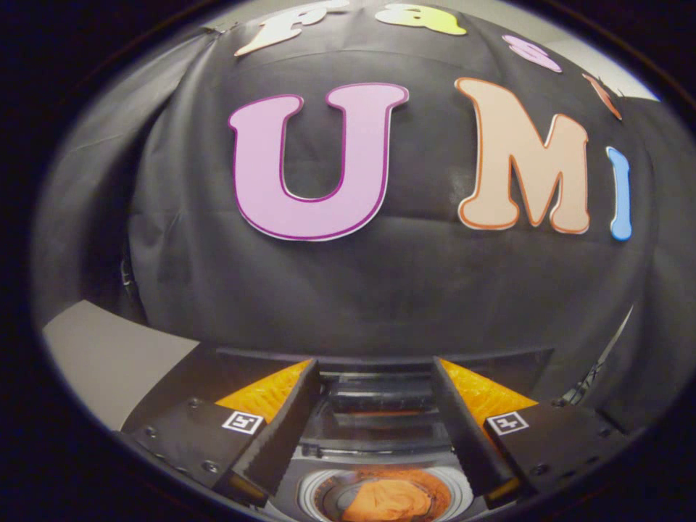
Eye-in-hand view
viewer distance to the spot at pixel column 352, row 214 - 33.9 centimeters
viewer distance to the spot at pixel column 383, row 210 - 33.3 centimeters
viewer distance to the spot at pixel column 544, row 270 - 32.5 centimeters
viewer distance to the spot at pixel column 538, row 121 - 23.2 centimeters
viewer distance to the spot at pixel column 417, row 321 - 38.8 centimeters
